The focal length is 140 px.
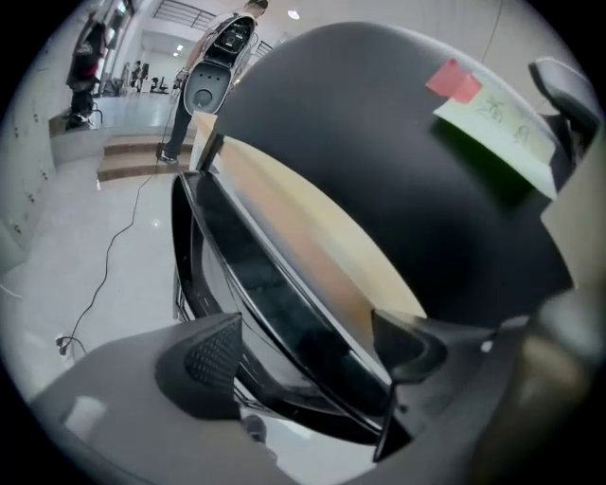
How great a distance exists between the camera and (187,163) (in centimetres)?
107.0

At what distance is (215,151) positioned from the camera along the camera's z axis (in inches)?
7.01

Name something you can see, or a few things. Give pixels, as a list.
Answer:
- seat (255, 283)

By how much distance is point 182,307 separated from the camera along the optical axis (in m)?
0.534

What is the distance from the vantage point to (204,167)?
0.180 meters
